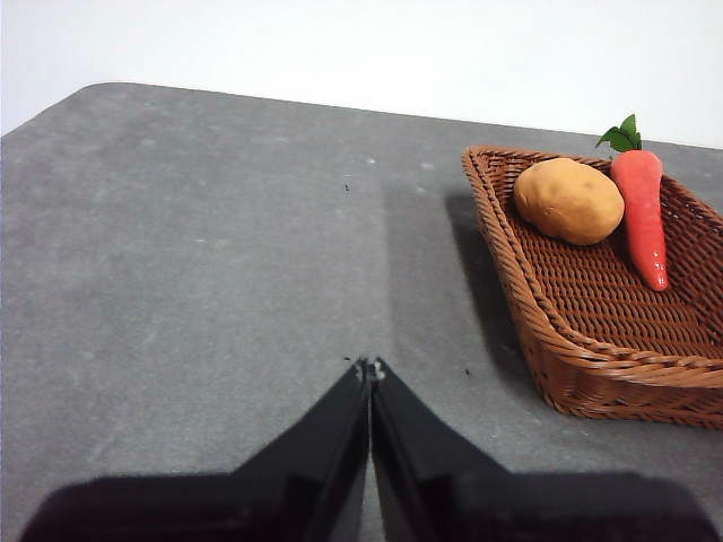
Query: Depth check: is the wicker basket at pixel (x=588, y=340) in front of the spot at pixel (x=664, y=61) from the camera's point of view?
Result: Yes
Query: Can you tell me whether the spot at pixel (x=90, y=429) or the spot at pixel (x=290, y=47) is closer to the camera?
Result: The spot at pixel (x=90, y=429)
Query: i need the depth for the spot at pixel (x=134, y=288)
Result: About 33.6 cm
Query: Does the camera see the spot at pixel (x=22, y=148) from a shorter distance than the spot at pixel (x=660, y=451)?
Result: No
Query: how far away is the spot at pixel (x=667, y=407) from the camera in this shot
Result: About 27.9 cm
